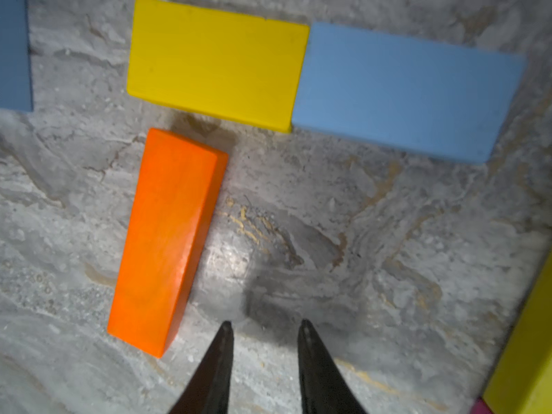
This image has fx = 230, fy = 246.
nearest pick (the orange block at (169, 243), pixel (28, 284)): the orange block at (169, 243)
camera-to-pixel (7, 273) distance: 12.3 cm
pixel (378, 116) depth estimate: 7.2 cm
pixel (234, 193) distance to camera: 9.9 cm
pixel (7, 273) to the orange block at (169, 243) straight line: 11.2 cm
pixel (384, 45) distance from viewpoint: 6.9 cm
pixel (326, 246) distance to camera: 9.8 cm
